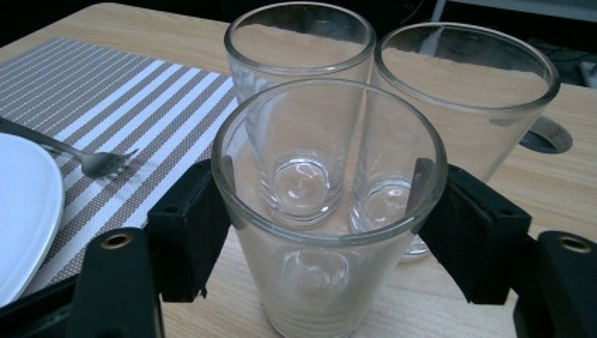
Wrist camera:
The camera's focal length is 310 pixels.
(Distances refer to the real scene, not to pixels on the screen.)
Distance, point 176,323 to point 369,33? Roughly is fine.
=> approx 166 mm
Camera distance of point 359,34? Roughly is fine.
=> Roughly 132 mm from the viewpoint.
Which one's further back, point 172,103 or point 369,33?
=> My answer is point 172,103.
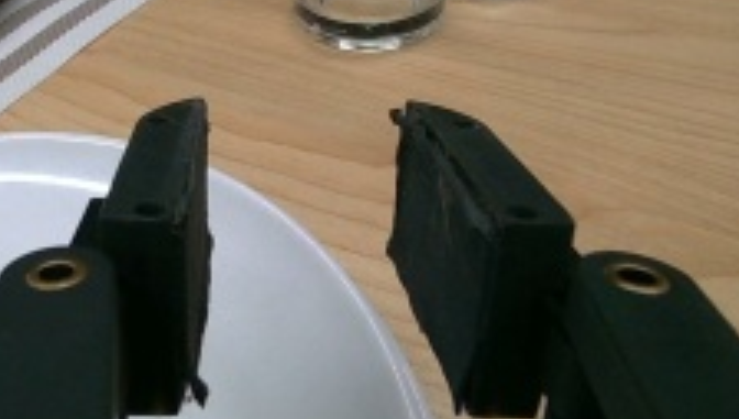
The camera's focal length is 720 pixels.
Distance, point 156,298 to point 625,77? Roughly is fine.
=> approx 211 mm
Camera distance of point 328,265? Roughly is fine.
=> Roughly 158 mm from the viewpoint.
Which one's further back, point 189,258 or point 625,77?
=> My answer is point 625,77.
